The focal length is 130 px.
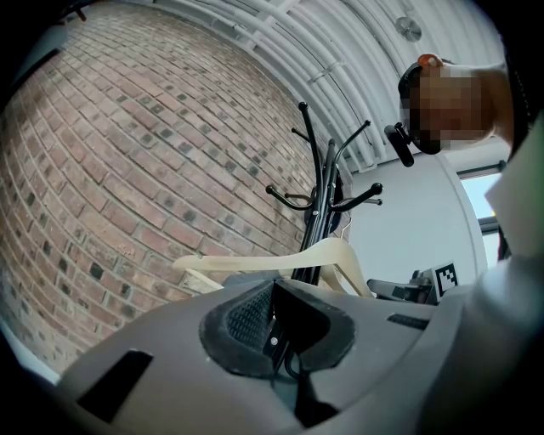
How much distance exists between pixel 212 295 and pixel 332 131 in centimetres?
147.7

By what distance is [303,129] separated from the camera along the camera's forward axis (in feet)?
2.814

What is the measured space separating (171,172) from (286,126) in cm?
71.8

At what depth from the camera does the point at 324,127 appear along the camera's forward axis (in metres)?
1.064

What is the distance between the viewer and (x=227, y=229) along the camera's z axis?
0.428 metres

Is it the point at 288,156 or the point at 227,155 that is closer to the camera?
the point at 227,155

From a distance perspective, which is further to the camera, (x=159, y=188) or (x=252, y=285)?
(x=159, y=188)

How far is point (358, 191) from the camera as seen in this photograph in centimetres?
130.8

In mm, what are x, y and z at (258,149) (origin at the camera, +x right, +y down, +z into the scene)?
(-64, -320, 560)

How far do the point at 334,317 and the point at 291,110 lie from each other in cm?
116.0

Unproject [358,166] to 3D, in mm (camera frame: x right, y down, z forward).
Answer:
(931, -555, 1192)

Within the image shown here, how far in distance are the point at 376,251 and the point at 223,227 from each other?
1170mm

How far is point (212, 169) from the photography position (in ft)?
1.362

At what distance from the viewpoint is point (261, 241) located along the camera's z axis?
0.510 meters

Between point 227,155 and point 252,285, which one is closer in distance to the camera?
point 252,285

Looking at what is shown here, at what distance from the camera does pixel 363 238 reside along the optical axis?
3.371ft

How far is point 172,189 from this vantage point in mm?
329

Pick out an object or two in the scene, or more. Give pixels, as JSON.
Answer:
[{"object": "hanger", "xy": [281, 260]}]
